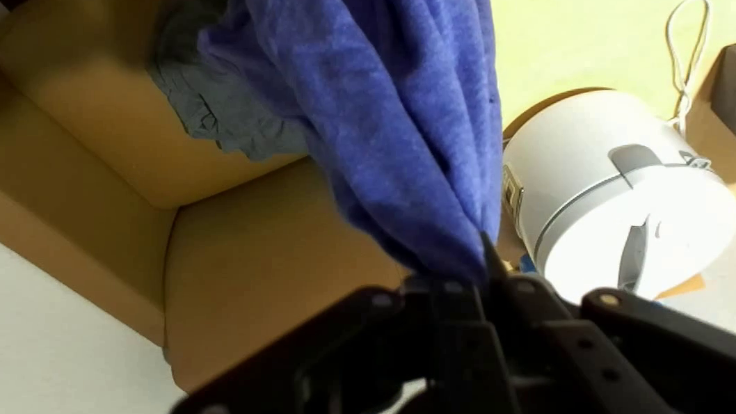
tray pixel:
Not visible.
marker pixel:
Not in view.
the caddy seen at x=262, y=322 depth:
No caddy in view.
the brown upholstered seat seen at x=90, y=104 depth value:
1.044 meters.
